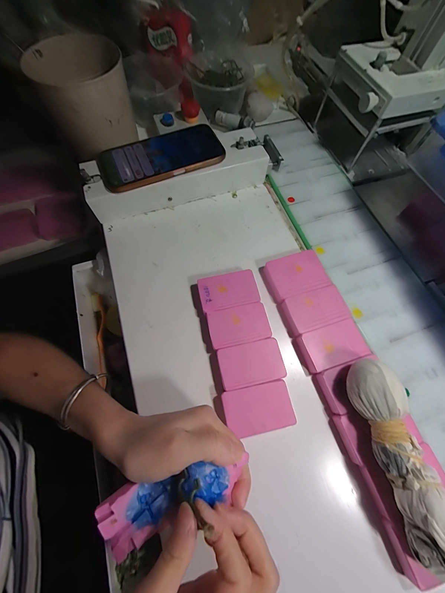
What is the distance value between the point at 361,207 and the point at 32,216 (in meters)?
0.599

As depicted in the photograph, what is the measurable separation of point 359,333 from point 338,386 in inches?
2.58

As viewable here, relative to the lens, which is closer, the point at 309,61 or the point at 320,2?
the point at 320,2

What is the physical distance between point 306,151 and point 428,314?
31.2 centimetres

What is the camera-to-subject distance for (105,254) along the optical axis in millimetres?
347

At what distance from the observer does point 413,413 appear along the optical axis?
248mm

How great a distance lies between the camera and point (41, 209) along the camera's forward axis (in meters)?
0.475

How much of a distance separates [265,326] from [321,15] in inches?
27.96

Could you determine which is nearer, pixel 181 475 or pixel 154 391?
pixel 181 475

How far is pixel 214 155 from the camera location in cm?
31.8

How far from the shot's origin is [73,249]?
410mm

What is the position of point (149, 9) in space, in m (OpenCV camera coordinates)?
(-0.117, -0.462, 0.380)

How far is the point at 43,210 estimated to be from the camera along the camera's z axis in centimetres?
47.6

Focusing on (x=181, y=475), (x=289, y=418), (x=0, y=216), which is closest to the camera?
(x=181, y=475)

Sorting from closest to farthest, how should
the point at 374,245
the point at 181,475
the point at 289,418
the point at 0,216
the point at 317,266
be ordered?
the point at 181,475, the point at 289,418, the point at 317,266, the point at 374,245, the point at 0,216

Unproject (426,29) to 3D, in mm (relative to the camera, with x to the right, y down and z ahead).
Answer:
(256, -335, 297)

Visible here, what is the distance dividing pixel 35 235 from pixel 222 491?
0.523 metres

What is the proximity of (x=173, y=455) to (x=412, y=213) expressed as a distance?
0.435 meters

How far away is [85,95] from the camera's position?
0.284m

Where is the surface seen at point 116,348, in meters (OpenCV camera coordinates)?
(-0.165, 0.081, 0.369)

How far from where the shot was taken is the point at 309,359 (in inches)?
10.28

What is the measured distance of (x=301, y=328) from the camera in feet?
0.889
